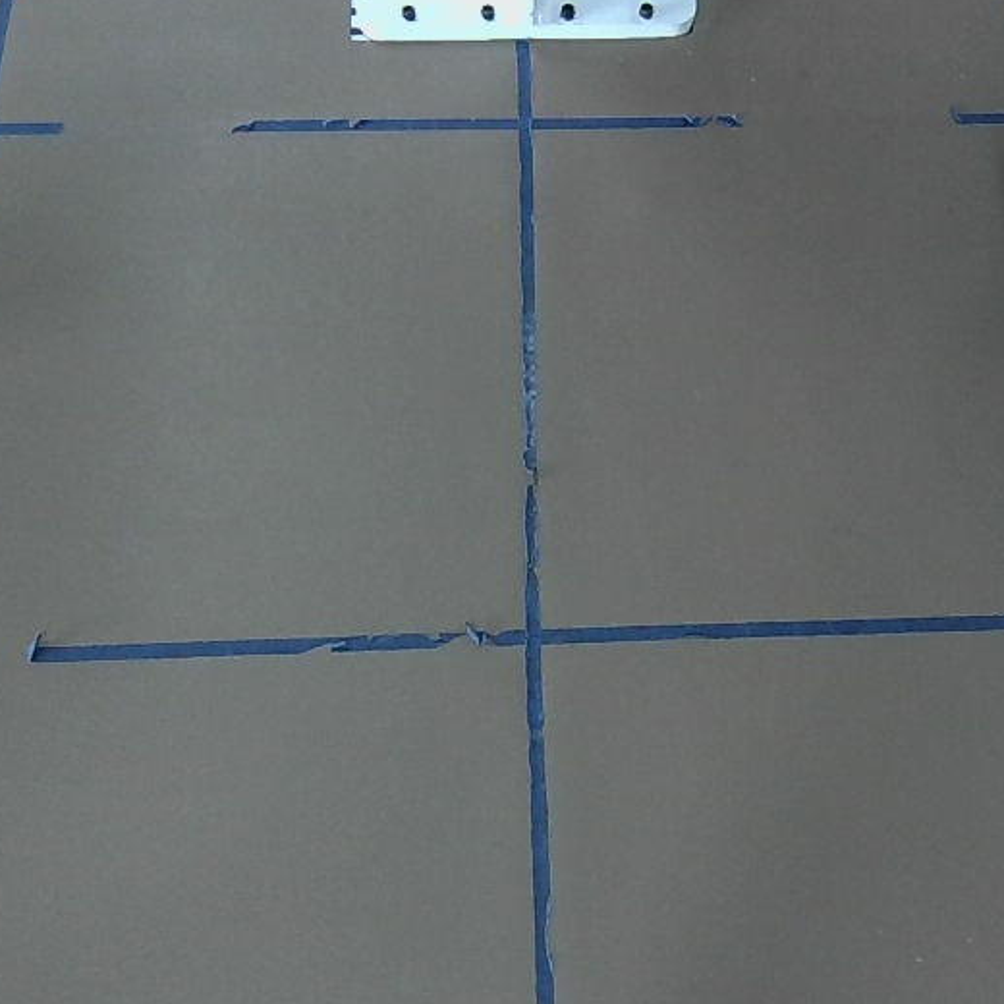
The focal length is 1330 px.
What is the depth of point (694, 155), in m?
0.991
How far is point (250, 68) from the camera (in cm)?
101.1
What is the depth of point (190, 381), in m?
0.897
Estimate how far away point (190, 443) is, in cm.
87.9
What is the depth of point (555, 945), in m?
0.758
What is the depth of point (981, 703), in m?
0.832
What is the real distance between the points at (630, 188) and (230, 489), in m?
0.356
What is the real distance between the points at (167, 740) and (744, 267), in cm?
50.1
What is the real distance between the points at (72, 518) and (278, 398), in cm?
15.1
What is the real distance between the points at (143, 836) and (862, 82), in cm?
73.4
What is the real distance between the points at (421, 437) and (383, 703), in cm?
18.0
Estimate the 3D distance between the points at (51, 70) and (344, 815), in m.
0.608
